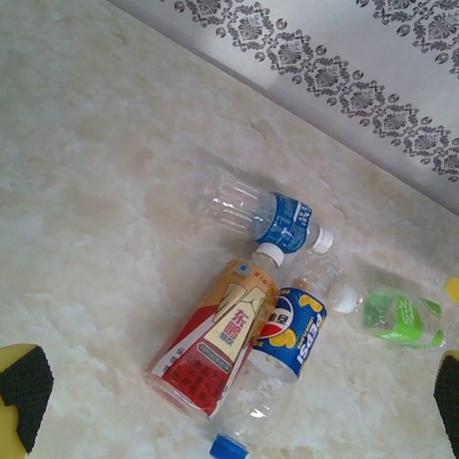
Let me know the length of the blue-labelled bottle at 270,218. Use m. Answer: Measured along its longest side, the blue-labelled bottle at 270,218 is about 0.167 metres.
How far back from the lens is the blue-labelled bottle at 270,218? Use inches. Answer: The camera sees the blue-labelled bottle at 270,218 at a depth of 16.5 inches.
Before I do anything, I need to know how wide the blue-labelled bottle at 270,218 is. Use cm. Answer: Side to side, the width of the blue-labelled bottle at 270,218 is about 5.6 centimetres.
